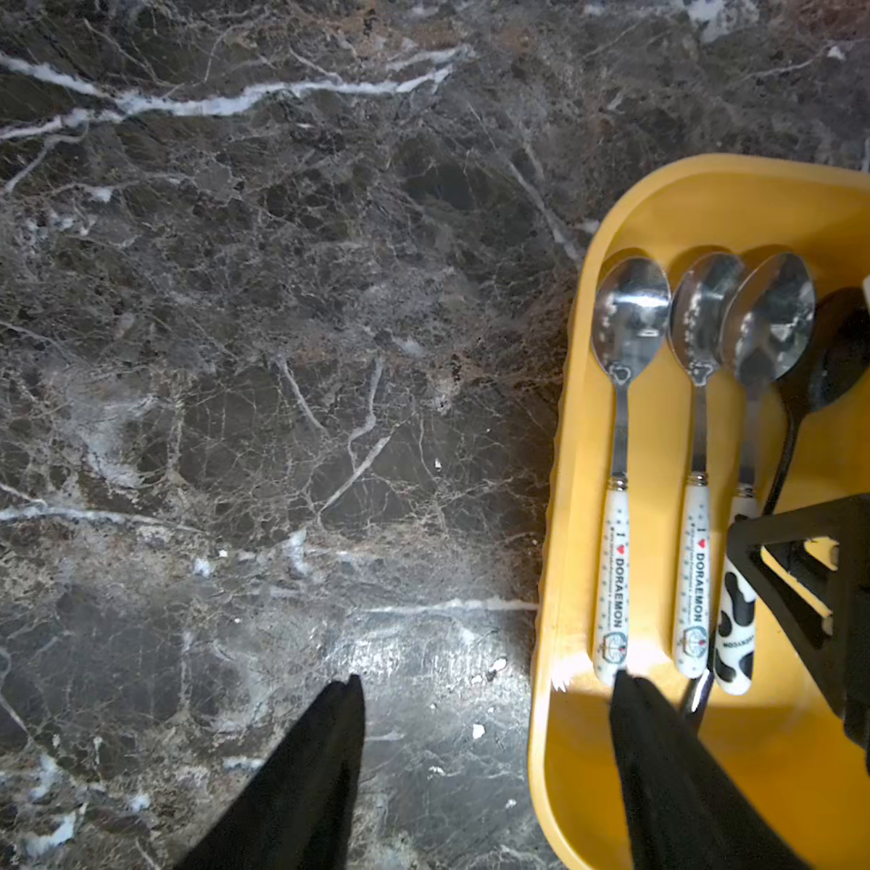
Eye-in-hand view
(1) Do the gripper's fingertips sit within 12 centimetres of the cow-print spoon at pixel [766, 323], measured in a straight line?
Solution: no
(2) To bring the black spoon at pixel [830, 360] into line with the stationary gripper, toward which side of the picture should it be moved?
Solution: left
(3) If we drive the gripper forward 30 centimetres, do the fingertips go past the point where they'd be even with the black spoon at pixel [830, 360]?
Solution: yes
